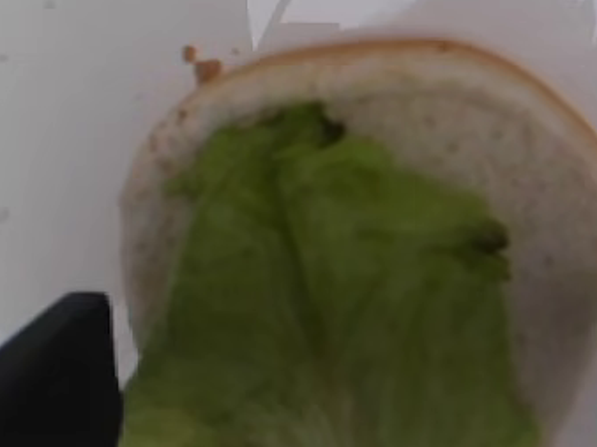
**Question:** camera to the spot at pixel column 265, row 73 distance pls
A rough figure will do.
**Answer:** 0.14 meters

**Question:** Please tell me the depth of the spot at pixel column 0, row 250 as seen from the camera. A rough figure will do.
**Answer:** 0.17 meters

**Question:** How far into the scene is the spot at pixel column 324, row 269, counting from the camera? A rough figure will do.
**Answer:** 0.13 meters

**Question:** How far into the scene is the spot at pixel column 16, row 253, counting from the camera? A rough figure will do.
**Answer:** 0.17 meters

